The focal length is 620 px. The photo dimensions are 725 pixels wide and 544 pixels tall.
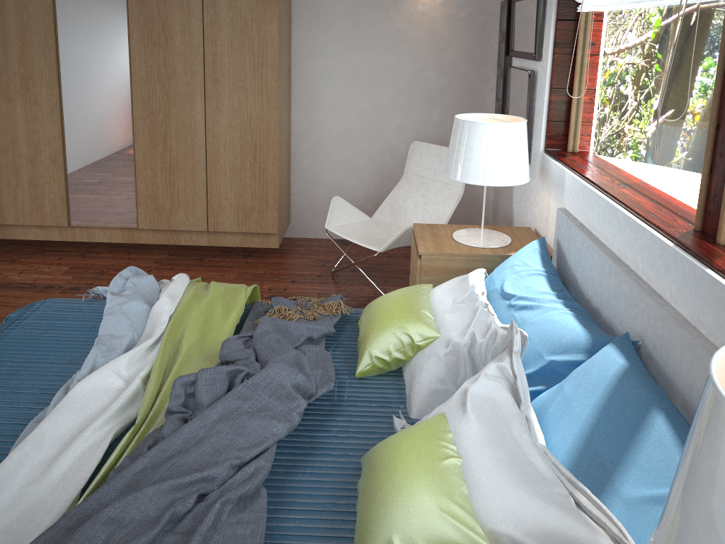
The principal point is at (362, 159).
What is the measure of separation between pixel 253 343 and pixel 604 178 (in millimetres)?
1525

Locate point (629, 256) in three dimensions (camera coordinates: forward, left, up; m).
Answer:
(2.03, -0.88, -0.32)

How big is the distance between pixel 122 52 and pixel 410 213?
1.99m

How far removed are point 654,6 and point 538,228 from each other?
133 cm

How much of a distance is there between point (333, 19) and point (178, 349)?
103 inches

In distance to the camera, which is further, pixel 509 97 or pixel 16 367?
pixel 509 97

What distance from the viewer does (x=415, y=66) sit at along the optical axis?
13.9 ft

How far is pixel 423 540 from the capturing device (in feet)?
4.10

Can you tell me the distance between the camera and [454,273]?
280 centimetres

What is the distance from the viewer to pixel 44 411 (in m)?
1.86

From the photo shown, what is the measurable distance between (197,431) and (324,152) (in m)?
2.87

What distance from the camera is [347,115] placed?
14.1ft

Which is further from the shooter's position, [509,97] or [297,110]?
[297,110]

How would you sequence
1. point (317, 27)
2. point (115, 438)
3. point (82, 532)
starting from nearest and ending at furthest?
point (82, 532), point (115, 438), point (317, 27)

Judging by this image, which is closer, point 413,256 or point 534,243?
point 534,243

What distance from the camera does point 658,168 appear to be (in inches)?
84.5

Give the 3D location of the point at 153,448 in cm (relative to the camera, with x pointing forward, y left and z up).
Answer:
(153, 52, -71)

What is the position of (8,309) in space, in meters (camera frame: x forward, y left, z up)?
(3.24, 1.85, -0.78)

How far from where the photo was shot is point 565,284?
256cm

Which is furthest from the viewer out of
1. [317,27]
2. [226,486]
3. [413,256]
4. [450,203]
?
[317,27]

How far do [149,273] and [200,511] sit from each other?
2572 millimetres

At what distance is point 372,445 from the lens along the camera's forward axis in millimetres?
1790

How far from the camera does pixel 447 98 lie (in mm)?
4266
